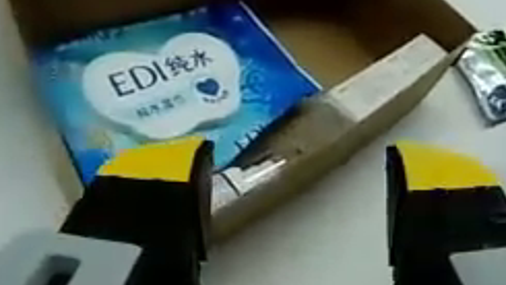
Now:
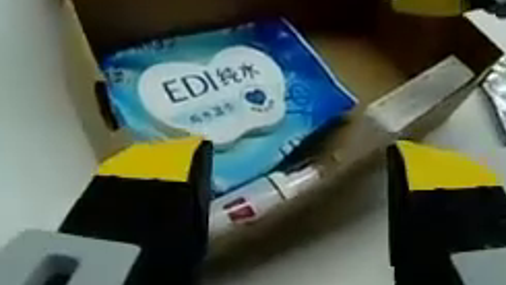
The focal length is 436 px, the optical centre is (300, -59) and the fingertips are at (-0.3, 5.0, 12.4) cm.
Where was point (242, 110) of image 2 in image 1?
[193, 102]
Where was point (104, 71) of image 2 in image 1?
[45, 65]
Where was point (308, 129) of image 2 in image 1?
[267, 119]
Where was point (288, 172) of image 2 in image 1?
[245, 166]
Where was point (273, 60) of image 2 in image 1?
[228, 47]
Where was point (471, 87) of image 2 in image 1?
[445, 67]
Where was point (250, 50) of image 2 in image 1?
[203, 36]
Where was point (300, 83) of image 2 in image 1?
[258, 70]
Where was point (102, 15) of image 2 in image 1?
[46, 6]
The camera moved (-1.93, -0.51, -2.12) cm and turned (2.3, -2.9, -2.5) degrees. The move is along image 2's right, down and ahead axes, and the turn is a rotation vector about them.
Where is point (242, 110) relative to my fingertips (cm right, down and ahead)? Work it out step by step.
Match in image 1: (193, 102)
Lens distortion: too large to triangulate
Depth by eye ≈ 27.2 cm
Right of the camera ≈ -3.9 cm
Down from the camera ≈ 11.2 cm
Offset = (right, down, depth) − fingertips = (-3.9, 11.2, 27.2) − (-0.3, 5.0, 12.4) = (-3.6, 6.2, 14.8) cm
Is that point where the fingertips would close? no
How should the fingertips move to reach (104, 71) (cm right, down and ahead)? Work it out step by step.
Match in image 1: (45, 65)
Lens distortion: too large to triangulate
Depth by eye ≈ 25.0 cm
Right of the camera ≈ -12.6 cm
Down from the camera ≈ 8.3 cm
Offset = (right, down, depth) − fingertips = (-12.6, 8.3, 25.0) − (-0.3, 5.0, 12.4) = (-12.3, 3.3, 12.6) cm
Is that point where the fingertips would close? no
